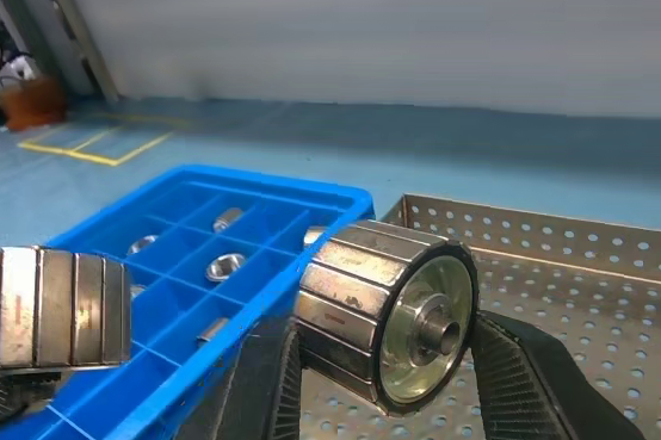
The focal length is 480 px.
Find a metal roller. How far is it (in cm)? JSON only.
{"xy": [387, 302], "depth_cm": 8.4}
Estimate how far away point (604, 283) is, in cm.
32.2
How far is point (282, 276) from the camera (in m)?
0.287
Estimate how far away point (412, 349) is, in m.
0.091
